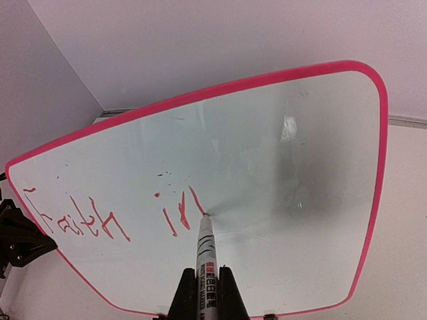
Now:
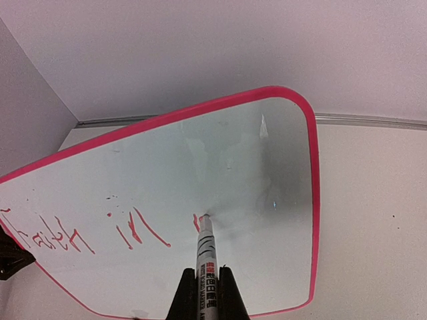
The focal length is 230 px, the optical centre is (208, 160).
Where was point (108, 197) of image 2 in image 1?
[160, 174]
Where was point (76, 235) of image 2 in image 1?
[111, 219]
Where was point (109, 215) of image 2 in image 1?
[156, 195]
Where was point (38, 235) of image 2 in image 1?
[64, 219]
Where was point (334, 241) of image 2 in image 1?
hidden
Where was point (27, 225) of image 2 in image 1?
[53, 207]
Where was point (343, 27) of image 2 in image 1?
[382, 24]
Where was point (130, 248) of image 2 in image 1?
[174, 235]
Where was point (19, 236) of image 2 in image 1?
[42, 220]
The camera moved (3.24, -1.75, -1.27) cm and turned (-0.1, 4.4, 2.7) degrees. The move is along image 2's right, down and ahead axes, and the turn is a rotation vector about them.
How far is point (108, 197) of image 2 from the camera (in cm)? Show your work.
In image 1: (160, 174)
Lens distortion: too large to triangulate
Depth by eye ≈ 16.4 cm
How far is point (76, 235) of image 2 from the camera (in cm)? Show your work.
In image 1: (111, 219)
Lens distortion: too large to triangulate
Depth by eye ≈ 19.1 cm
